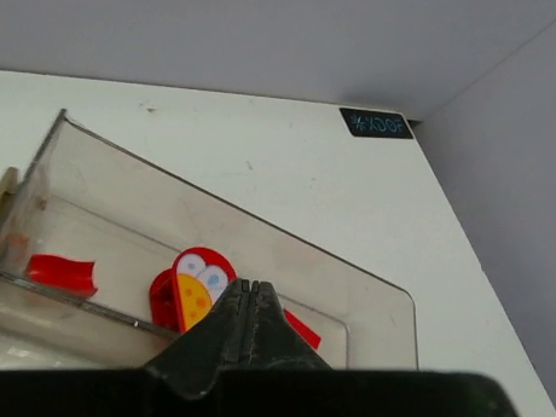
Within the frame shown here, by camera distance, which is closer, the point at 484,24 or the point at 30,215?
the point at 30,215

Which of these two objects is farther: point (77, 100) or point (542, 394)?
point (542, 394)

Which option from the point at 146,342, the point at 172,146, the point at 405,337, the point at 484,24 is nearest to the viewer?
the point at 146,342

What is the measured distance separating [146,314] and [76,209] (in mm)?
69

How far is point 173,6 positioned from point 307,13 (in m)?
0.10

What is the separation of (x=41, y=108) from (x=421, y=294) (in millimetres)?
322

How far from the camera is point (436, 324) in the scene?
0.40m

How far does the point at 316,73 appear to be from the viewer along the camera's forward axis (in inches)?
16.20

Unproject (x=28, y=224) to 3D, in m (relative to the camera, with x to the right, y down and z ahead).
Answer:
(-0.114, 0.007, 0.213)

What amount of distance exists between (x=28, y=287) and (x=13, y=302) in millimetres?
33

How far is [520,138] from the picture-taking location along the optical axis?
518 mm

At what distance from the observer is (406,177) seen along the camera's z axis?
1.593 feet

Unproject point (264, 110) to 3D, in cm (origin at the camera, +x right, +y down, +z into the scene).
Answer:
(-1.2, -8.1, 40.0)

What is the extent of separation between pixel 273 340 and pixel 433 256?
1.256 feet

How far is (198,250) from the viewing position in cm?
25.2

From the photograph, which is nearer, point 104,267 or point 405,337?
point 104,267

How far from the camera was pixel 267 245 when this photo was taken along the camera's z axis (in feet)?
0.90

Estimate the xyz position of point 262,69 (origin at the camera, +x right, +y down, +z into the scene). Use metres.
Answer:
(-0.012, -0.108, 0.377)

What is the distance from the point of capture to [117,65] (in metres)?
0.31

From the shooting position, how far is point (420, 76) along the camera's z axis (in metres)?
0.49

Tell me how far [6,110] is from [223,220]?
137 millimetres

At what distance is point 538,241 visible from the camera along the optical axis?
50.7 centimetres

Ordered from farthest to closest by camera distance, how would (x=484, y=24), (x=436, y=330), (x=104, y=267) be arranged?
(x=484, y=24), (x=436, y=330), (x=104, y=267)
